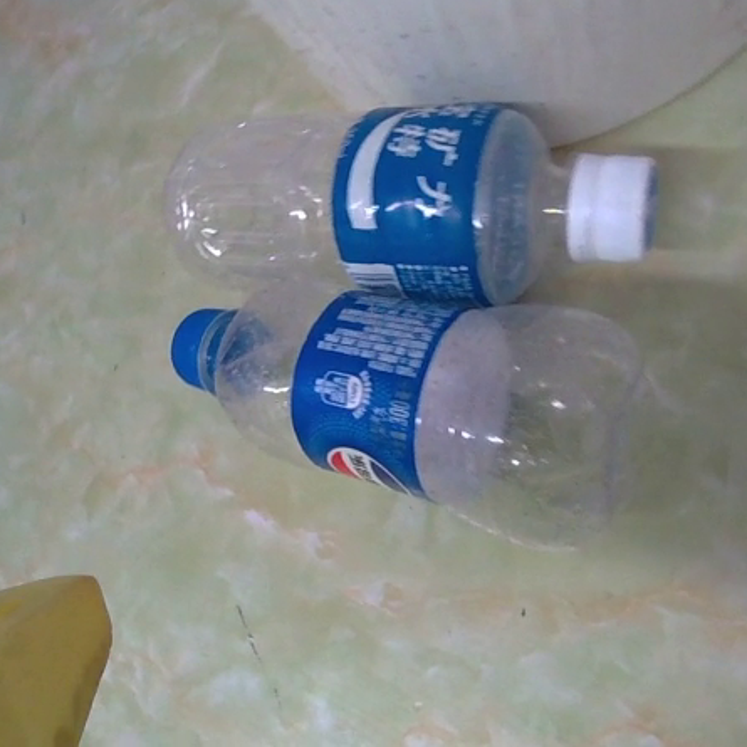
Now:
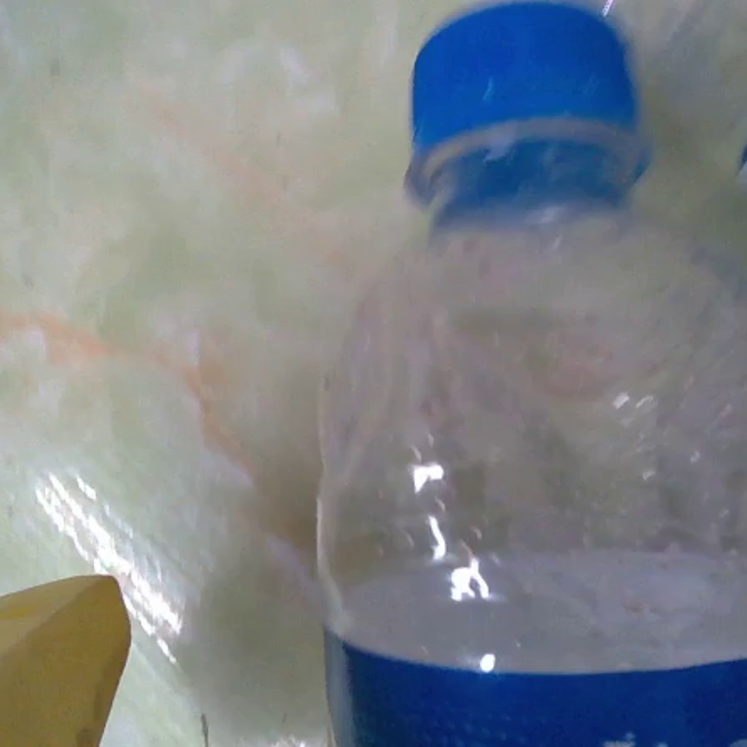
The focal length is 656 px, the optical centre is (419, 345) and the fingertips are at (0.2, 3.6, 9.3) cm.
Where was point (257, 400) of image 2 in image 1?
[226, 456]
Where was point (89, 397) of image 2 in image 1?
[158, 491]
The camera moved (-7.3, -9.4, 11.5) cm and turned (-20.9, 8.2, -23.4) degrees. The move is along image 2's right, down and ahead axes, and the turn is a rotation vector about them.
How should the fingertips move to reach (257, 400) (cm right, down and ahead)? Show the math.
Same point in image 1: (226, 456)
Lens distortion: small
With the camera's turn undone = (226, 456) rotated by (20.9, -8.2, 23.4) degrees = (133, 105)
Shift in y = 105 − 400 = -295 px
Pixels from centre = 105 − 345 = -240 px
Depth = (focal length × move down − pixels from centre × move ahead) ÷ shift = (656 × (-9.4) − (-240) × 11.5) ÷ (-295) = (-6166.4 − (-2760)) ÷ (-295) = -3406.4 ÷ (-295) = 11.5 cm
Right of the camera = (x − centre x) × depth ÷ focal length = (257 − 419) × 11.5 ÷ 656 = -2.8 cm
Down from the camera = (y − centre y) × depth ÷ focal length = (400 − 345) × 11.5 ÷ 656 = 1.0 cm
Offset = (right, down, depth) − fingertips = (-2.8, 1.0, 11.5) − (0.2, 3.6, 9.3) = (-3.0, -2.6, 2.2) cm
Would the fingertips close on that exact spot? no
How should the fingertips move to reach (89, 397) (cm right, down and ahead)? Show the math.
Same point in image 1: (158, 491)
Lens distortion: small
With the camera's turn undone = (158, 491) rotated by (20.9, -8.2, 23.4) degrees = (48, 109)
Shift in y = 109 − 397 = -288 px
Pixels from centre = 109 − 345 = -236 px
Depth = (focal length × move down − pixels from centre × move ahead) ÷ shift = (656 × (-9.4) − (-236) × 11.5) ÷ (-288) = (-6166.4 − (-2714)) ÷ (-288) = -3452.4 ÷ (-288) = 12.0 cm
Right of the camera = (x − centre x) × depth ÷ focal length = (89 − 419) × 12.0 ÷ 656 = -6.0 cm
Down from the camera = (y − centre y) × depth ÷ focal length = (397 − 345) × 12.0 ÷ 656 = 1.0 cm
Offset = (right, down, depth) − fingertips = (-6.0, 1.0, 12.0) − (0.2, 3.6, 9.3) = (-6.2, -2.6, 2.7) cm
Would the fingertips close on that exact spot? no
